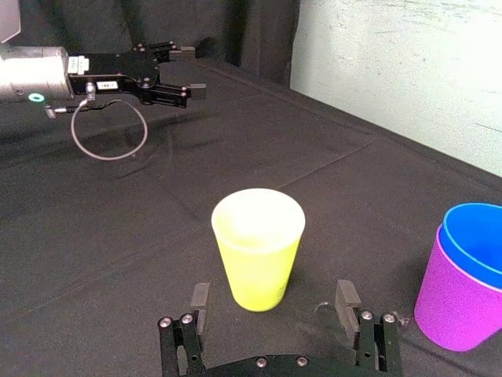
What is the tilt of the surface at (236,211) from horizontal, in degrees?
69 degrees.
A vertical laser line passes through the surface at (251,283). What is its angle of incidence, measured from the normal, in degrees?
82 degrees.
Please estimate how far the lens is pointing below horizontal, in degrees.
37 degrees.
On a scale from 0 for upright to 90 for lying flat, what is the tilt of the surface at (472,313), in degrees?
7 degrees.
